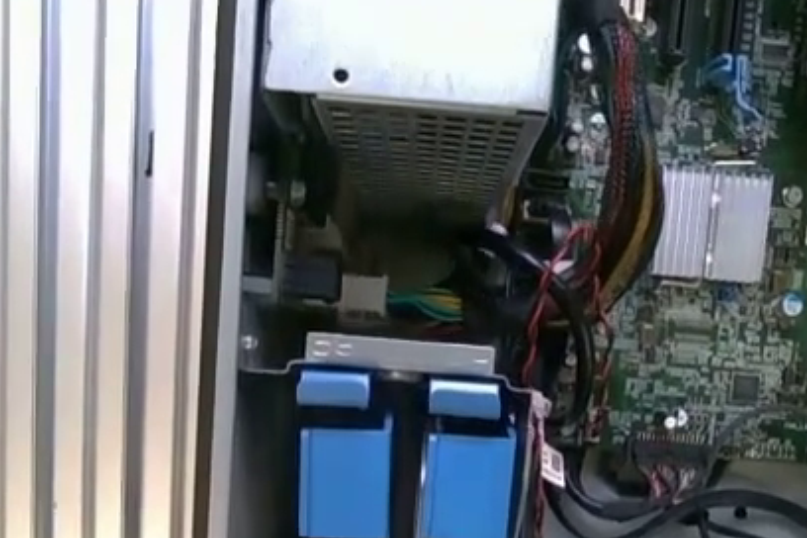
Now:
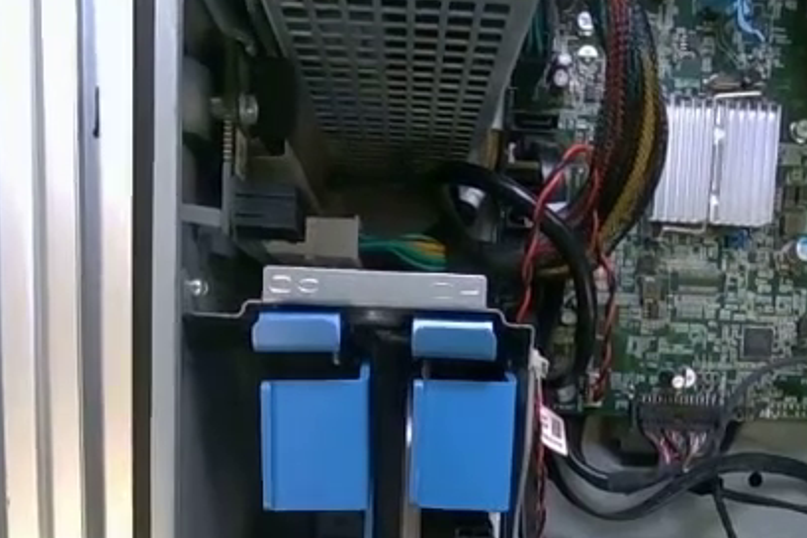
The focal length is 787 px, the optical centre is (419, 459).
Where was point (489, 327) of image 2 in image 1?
[495, 391]
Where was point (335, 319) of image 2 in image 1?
[365, 379]
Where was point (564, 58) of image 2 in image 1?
[577, 125]
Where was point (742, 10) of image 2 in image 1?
[741, 89]
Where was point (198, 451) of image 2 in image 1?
[245, 485]
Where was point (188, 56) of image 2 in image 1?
[252, 152]
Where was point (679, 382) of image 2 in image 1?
[671, 422]
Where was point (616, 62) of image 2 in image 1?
[619, 145]
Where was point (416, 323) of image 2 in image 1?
[433, 384]
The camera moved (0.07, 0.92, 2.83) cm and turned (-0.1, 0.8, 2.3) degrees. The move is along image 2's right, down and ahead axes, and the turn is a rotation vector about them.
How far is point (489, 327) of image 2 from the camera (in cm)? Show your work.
Match in image 1: (495, 391)
Lens distortion: small
Corrected for the turn = (495, 391) rotated by (0.1, -0.8, -2.3) degrees = (481, 387)
Shift in y = 387 − 327 = 60 px
Pixels from centre = 387 − 459 = -72 px
Depth = (focal length × move down − pixels from centre × move ahead) / shift = (787 × 0.92 − (-72) × 2.83) / 60 = (724.04 − (-203.76)) / 60 = 927.8 / 60 = 15.5 cm
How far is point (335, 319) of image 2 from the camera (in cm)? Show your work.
Match in image 1: (365, 379)
Lens distortion: small
Corrected for the turn = (365, 379) rotated by (0.1, -0.8, -2.3) degrees = (351, 380)
Shift in y = 380 − 319 = 61 px
Pixels from centre = 380 − 459 = -79 px
Depth = (focal length × move down − pixels from centre × move ahead) / shift = (787 × 0.92 − (-79) × 2.83) / 61 = (724.04 − (-223.57)) / 61 = 947.61 / 61 = 15.5 cm
